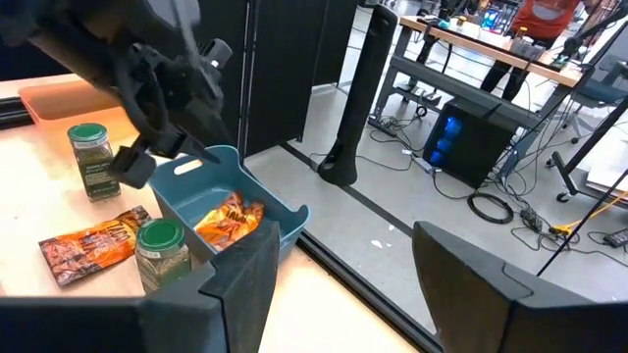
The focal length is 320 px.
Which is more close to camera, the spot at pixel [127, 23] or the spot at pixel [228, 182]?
spot at pixel [127, 23]

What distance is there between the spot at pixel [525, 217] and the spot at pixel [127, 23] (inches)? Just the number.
98.2

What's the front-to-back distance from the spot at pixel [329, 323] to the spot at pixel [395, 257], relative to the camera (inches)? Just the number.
49.0

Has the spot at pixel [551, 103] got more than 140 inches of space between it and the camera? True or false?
False.

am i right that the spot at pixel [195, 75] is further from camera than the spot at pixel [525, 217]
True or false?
False.

